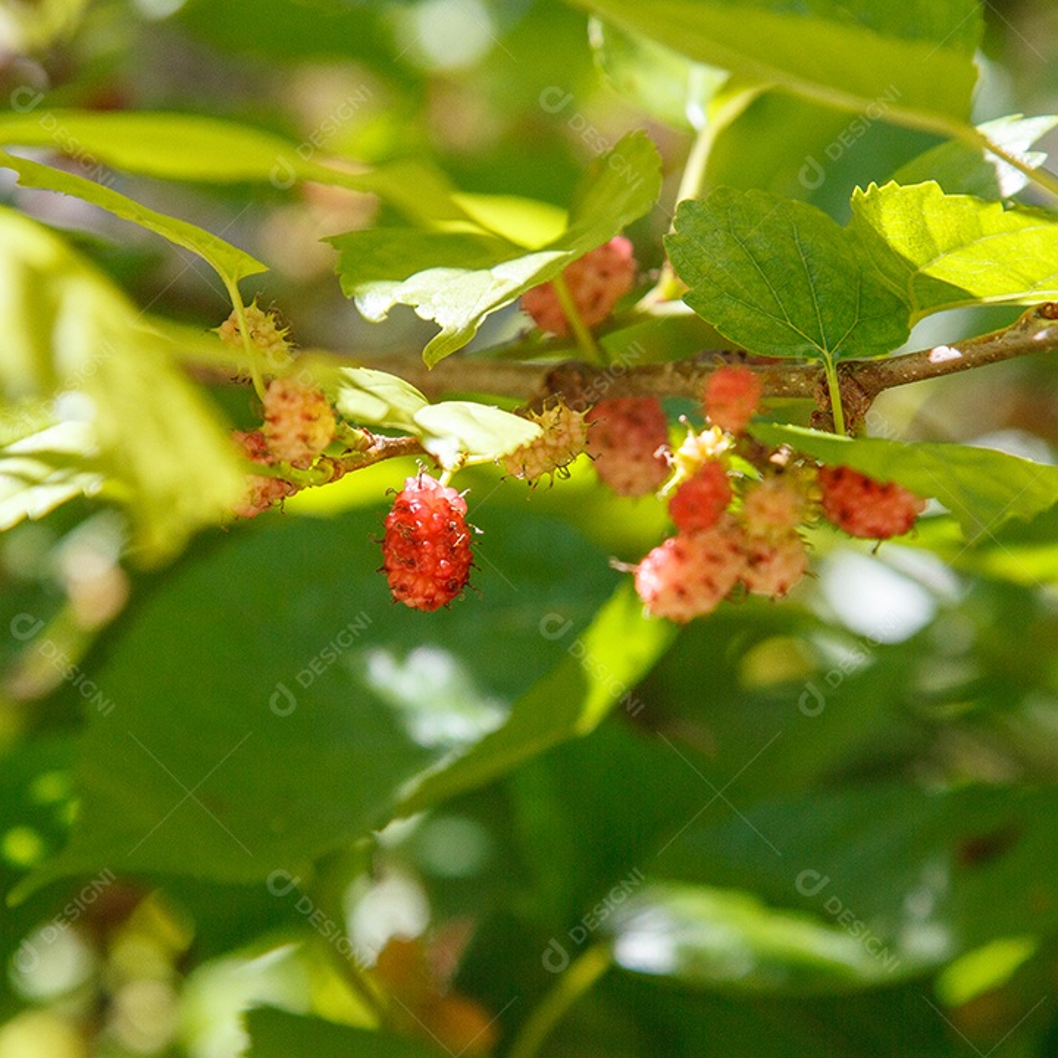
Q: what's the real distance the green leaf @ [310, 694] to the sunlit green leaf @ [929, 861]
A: 0.117 m
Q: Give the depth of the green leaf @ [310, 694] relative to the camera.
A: 0.322 m
